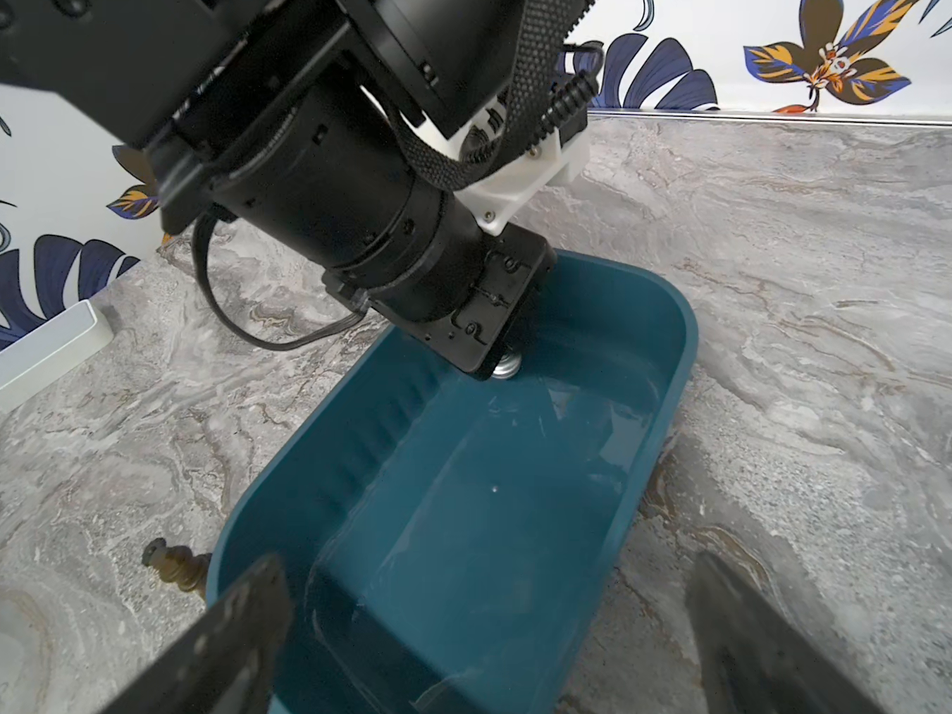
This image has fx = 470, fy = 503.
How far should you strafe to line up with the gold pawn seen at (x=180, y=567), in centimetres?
15.6 centimetres to the left
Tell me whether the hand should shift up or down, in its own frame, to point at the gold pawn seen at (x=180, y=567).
down
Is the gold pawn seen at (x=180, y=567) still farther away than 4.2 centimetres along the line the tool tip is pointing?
yep
